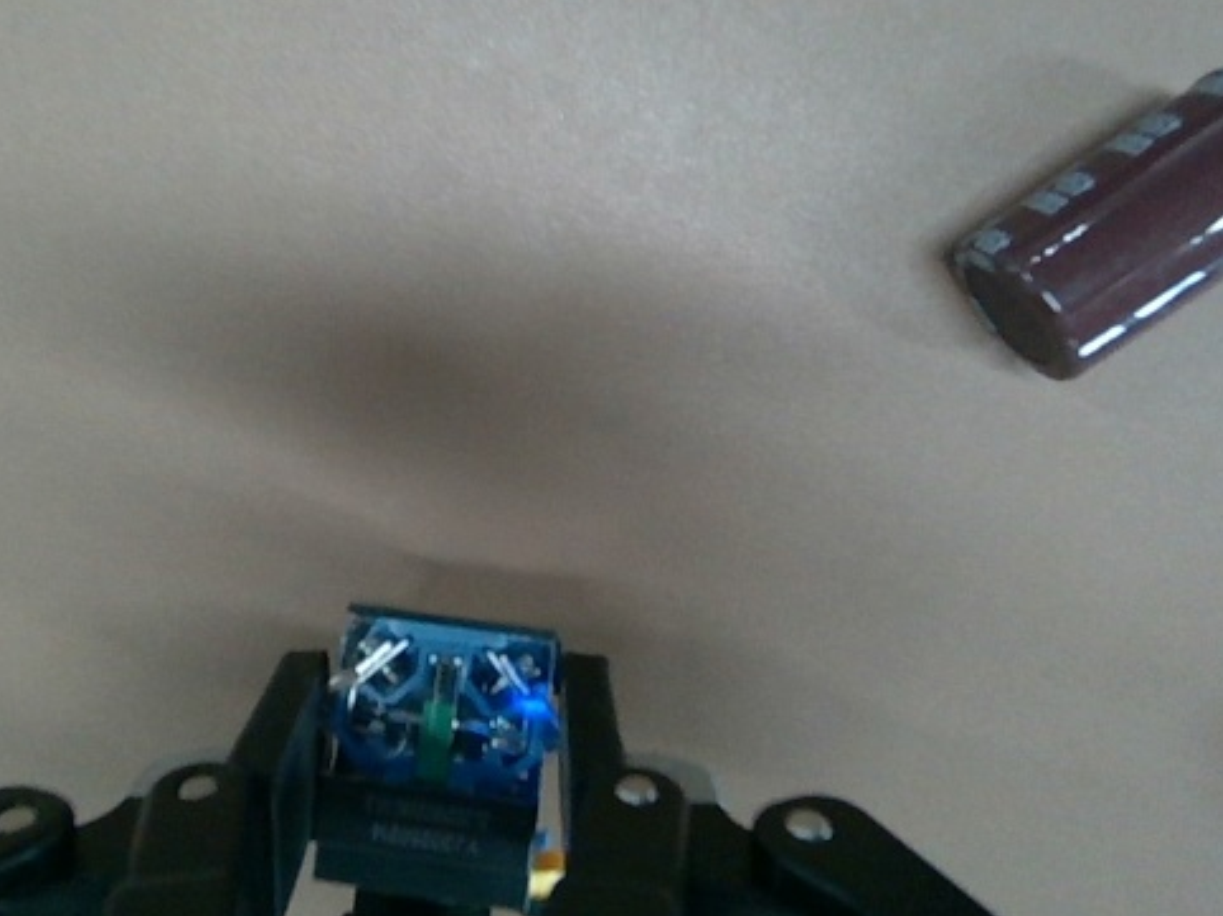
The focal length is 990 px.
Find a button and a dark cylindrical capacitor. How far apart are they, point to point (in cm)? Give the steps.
Button: at (437, 739), depth ≈ 14.8 cm
Dark cylindrical capacitor: at (1140, 224), depth ≈ 15.6 cm
Gap in the image plane ≈ 13.7 cm
Depth gap = 15.6 − 14.8 = 0.8 cm
Straight-line distance = √(gap in the image plane² + depth gap²) = √(13.7² + 0.8²) = 13.7 cm
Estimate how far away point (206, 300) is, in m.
0.19
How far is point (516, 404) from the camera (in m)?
0.19
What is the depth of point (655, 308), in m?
0.18
